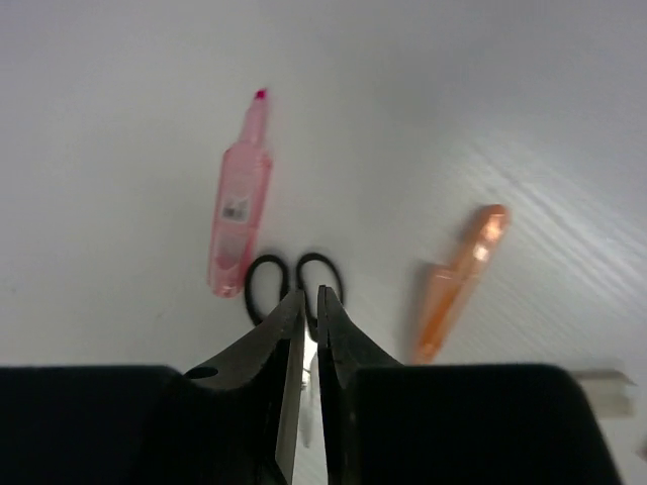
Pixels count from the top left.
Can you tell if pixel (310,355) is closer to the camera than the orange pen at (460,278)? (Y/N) N.
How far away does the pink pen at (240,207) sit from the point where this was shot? 22.2 centimetres.
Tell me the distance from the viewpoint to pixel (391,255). 22.3 centimetres.
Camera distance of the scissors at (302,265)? 23.0 centimetres.
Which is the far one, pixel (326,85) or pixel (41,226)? Pixel (41,226).
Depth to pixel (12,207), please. 25.7 centimetres.
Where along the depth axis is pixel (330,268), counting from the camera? 22.9 centimetres.
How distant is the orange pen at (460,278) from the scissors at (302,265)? 8.6 centimetres.
